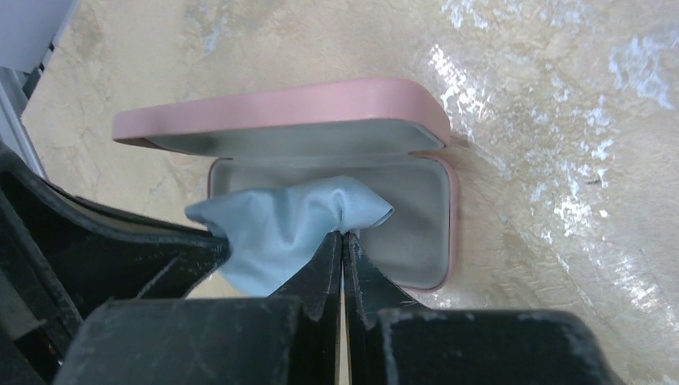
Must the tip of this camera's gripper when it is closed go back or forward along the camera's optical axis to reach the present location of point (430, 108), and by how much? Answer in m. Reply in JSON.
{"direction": "back", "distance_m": 0.028}

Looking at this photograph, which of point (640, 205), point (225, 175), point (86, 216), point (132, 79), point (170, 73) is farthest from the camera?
point (132, 79)

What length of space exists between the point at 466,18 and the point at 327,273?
0.488 ft

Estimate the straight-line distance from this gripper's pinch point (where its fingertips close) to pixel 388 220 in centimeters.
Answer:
4.9

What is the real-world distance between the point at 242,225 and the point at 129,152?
0.181 meters

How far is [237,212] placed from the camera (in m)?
0.188

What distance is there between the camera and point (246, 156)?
210 millimetres

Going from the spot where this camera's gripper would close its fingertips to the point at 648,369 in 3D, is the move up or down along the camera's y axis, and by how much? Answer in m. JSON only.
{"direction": "down", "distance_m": 0.048}

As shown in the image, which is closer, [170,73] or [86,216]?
[86,216]

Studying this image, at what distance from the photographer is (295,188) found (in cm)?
18.0

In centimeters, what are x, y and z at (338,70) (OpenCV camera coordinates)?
(-0.5, -7.5, 20.5)

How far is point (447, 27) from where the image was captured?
0.176 metres

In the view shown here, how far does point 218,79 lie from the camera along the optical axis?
0.812 feet

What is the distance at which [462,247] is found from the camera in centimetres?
18.0

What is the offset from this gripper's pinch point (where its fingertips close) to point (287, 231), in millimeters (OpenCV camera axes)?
(-27, -9, 27)

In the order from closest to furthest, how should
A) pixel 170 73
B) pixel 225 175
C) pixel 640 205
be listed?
pixel 640 205, pixel 225 175, pixel 170 73

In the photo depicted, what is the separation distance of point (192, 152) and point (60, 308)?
110 millimetres

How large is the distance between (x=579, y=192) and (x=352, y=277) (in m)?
0.123

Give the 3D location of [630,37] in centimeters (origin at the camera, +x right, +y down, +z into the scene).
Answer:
(12.0, -6.7, 14.4)

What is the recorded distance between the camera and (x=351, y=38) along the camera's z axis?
20.0 centimetres

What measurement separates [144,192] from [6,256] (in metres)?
0.216

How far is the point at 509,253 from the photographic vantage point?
170 mm

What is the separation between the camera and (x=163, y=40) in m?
0.271

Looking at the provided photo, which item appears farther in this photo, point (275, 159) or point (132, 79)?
point (132, 79)

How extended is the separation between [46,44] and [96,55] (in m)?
0.134

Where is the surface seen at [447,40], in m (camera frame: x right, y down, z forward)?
(0.052, -0.080, 0.176)
